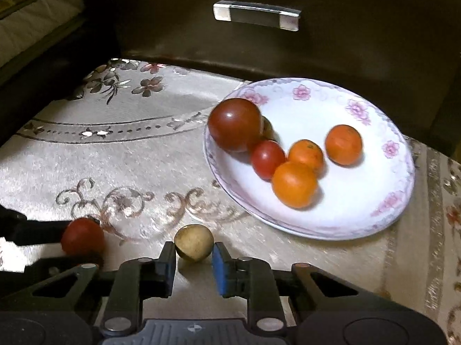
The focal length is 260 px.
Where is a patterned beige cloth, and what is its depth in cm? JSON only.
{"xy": [115, 153], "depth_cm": 24.5}
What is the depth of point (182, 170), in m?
0.22
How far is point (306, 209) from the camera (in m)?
0.18
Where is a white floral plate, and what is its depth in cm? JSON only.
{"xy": [362, 198], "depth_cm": 17.4}
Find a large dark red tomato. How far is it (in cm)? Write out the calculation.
Location: (234, 121)
Edges: (208, 125), (262, 125)
Apparent size = 262 - 208 = 54 px
Real size ~ 4.1 cm
Distance from the camera = focal length * real size / apparent size = 260 * 4.1 / 54 = 19.7 cm
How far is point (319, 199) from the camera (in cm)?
18.4
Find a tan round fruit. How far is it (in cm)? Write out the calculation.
Location: (193, 241)
Edges: (188, 225), (200, 260)
Apparent size = sqrt((200 - 188)**2 + (260 - 225)**2) = 37 px
Real size ~ 2.0 cm
Distance from the camera = focal length * real size / apparent size = 260 * 2.0 / 37 = 14.1 cm
